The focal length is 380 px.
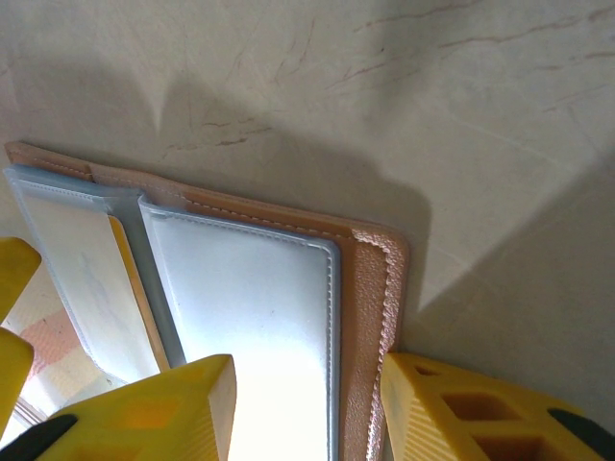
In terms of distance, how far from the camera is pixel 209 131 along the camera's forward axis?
3.54 inches

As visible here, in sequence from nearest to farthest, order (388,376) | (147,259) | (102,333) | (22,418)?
(388,376)
(147,259)
(102,333)
(22,418)

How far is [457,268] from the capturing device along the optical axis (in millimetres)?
72

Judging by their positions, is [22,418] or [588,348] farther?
[22,418]

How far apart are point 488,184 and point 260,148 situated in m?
0.047

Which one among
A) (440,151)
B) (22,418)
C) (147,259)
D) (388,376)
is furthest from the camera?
(22,418)

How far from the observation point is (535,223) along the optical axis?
0.201 feet

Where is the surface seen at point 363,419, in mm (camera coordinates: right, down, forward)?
(17, 52, 104)

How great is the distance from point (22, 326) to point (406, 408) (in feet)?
0.995

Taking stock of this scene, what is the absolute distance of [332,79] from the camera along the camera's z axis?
0.224 ft

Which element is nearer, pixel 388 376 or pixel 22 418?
pixel 388 376

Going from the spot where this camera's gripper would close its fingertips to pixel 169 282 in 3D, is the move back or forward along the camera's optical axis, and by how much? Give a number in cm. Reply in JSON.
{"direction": "forward", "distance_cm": 2.6}

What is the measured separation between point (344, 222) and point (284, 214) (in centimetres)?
1.5

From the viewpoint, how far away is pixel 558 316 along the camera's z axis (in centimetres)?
6.6

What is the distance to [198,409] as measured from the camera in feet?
0.214

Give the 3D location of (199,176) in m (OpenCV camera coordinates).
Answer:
(-0.027, -0.015, 0.099)

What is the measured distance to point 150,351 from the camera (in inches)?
5.82

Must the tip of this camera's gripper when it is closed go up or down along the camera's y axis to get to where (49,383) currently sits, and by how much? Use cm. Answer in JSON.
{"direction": "down", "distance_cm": 9.3}

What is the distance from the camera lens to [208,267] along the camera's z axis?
0.346 ft

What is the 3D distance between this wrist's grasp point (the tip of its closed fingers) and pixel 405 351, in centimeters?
2.4

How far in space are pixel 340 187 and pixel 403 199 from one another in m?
0.013

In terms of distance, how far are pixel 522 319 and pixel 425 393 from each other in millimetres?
23

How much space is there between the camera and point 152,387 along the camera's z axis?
0.241 ft

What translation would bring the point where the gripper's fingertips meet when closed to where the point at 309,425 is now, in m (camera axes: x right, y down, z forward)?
(0.001, 0.025, 0.023)

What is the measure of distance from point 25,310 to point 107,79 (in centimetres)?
22.0

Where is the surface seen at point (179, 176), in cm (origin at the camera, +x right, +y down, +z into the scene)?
(-3.4, -1.5, 10.4)

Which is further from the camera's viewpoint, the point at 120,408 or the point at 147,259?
the point at 147,259
